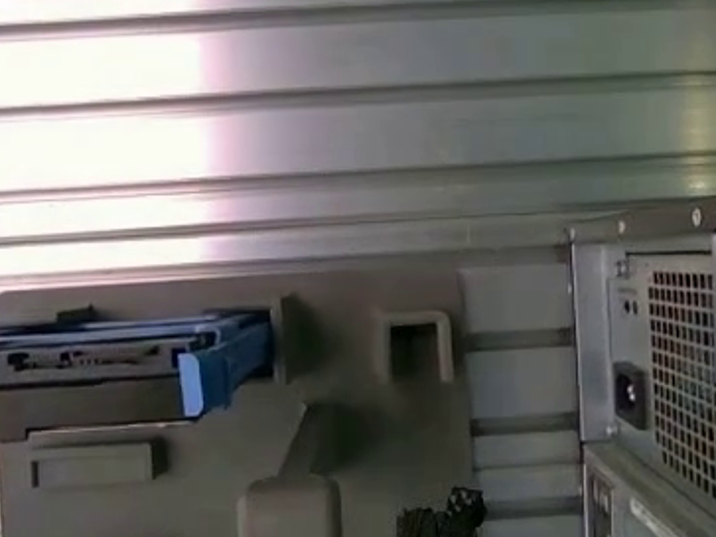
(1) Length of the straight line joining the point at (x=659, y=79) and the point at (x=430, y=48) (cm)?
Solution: 11.1
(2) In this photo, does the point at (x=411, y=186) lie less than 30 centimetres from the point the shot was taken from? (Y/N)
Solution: N
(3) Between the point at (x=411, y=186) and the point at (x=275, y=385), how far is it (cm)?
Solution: 11.2
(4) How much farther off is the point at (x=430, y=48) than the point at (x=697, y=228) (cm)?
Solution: 15.2
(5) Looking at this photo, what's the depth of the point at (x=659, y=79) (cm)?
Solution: 36.5
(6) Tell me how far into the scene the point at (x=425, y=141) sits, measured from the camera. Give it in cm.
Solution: 36.7
